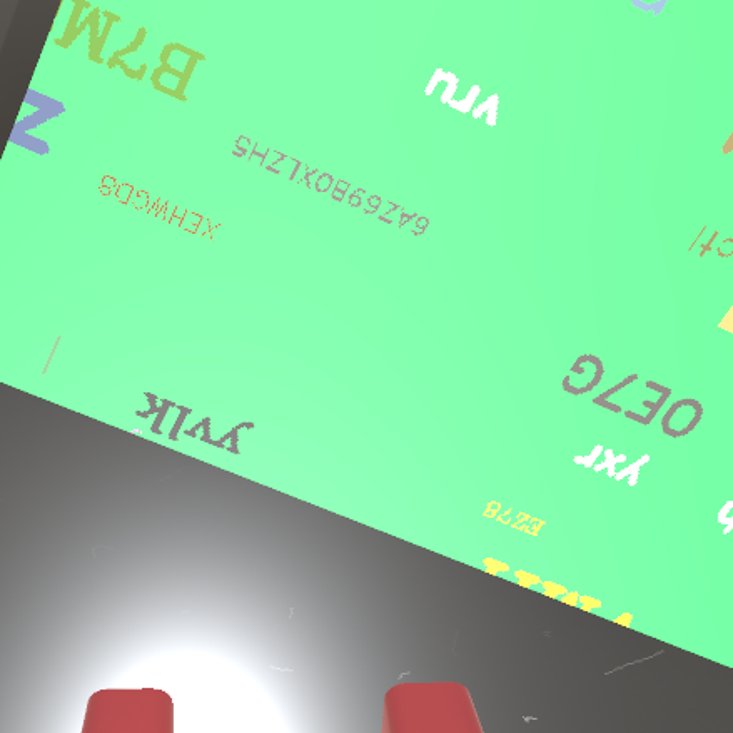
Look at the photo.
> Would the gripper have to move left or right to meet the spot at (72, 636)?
left
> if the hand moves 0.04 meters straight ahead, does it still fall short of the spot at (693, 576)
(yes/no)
yes
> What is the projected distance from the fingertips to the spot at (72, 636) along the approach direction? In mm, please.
78 millimeters
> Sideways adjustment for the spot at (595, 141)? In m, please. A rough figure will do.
0.04 meters to the right
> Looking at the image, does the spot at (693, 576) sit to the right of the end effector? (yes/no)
yes
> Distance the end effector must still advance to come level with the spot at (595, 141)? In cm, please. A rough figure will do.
7 centimeters
